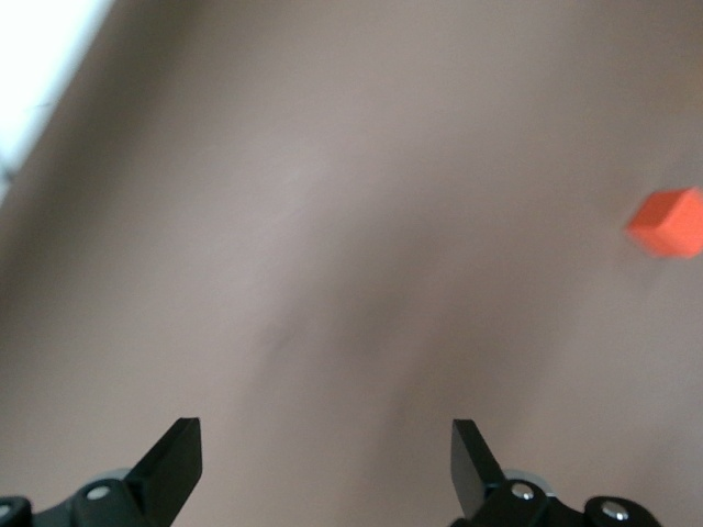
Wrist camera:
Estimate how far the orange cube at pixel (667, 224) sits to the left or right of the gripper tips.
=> Around 31.1 centimetres right.
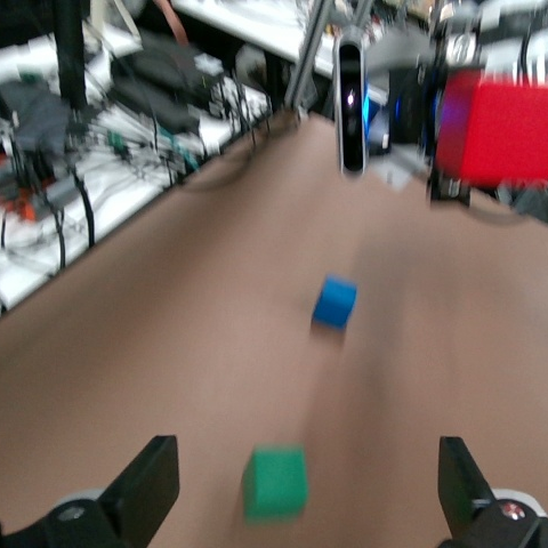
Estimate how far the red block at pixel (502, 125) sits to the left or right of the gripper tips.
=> Around 9.6 centimetres right.
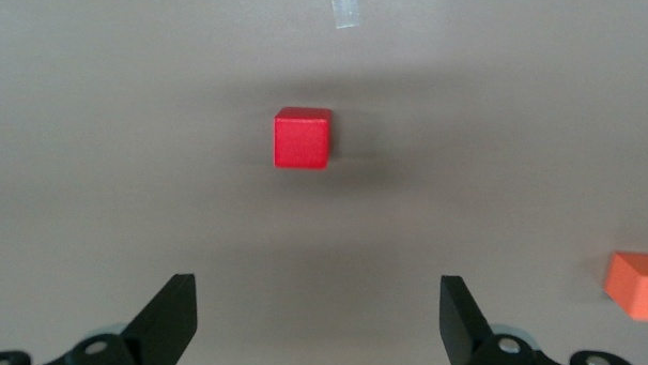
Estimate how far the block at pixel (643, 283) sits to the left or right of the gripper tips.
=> Around 30.7 centimetres right.
